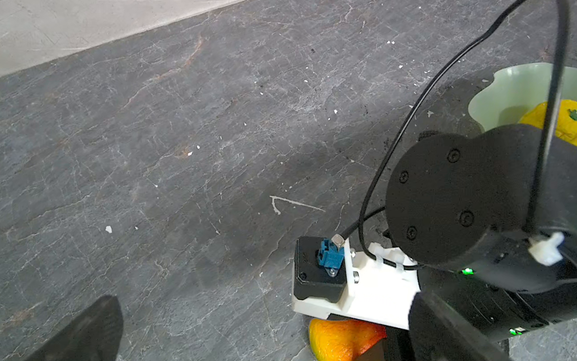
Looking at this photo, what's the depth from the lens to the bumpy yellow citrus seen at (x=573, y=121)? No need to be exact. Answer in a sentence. The bumpy yellow citrus seen at (x=573, y=121) sits about 360 mm away.
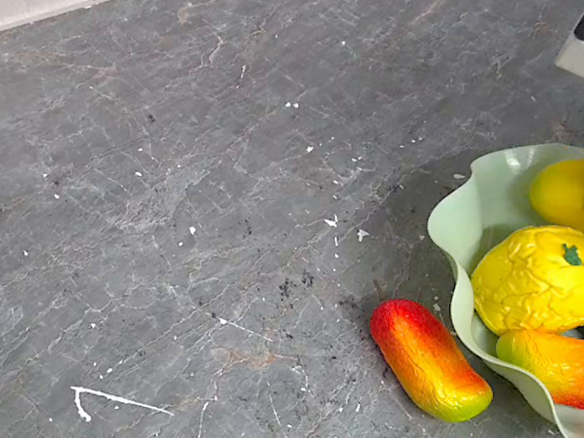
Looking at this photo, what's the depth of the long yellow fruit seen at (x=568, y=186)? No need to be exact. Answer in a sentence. The long yellow fruit seen at (x=568, y=186) sits about 476 mm away.
